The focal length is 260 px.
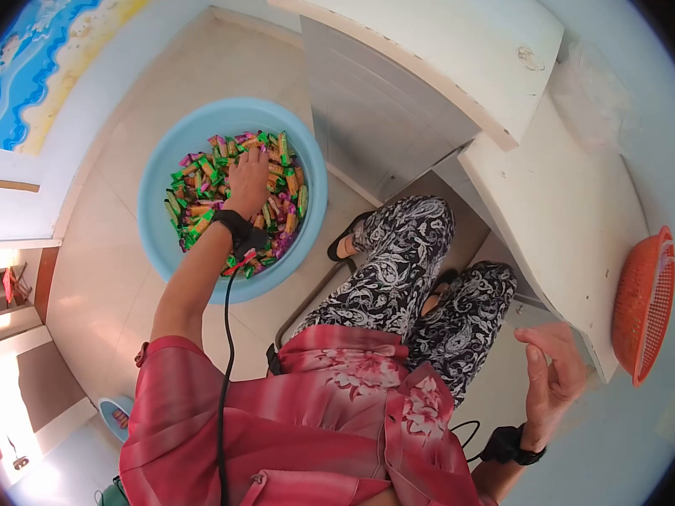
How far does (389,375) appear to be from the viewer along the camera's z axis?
387mm

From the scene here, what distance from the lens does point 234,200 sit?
0.426 meters

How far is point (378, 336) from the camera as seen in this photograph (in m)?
0.430

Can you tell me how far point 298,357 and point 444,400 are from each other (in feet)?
1.000

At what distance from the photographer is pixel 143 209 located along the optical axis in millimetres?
482

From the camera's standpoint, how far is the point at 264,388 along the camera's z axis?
0.256m

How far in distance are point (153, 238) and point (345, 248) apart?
0.563m

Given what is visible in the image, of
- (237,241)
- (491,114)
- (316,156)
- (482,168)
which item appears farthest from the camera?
(316,156)

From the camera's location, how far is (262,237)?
441 millimetres

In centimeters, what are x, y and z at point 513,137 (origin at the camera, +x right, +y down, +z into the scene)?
(16.9, -11.2, 18.9)

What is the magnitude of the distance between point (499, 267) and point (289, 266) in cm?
46.6

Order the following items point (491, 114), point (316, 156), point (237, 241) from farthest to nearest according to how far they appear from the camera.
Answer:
point (316, 156) → point (237, 241) → point (491, 114)

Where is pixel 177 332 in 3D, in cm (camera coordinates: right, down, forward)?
(-19.9, 9.7, 26.9)

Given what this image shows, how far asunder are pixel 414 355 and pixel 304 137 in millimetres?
502

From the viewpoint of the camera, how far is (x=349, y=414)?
254mm

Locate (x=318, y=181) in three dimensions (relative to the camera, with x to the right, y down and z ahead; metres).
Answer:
(-0.038, -0.141, 0.499)

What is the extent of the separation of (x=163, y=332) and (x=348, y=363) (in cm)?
28.3

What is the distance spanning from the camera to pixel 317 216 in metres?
0.495

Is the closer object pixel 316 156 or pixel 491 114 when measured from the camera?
pixel 491 114

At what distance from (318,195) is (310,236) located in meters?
0.080

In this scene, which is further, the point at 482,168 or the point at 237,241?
the point at 237,241

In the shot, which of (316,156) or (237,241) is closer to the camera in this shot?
(237,241)

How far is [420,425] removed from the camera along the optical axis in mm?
258
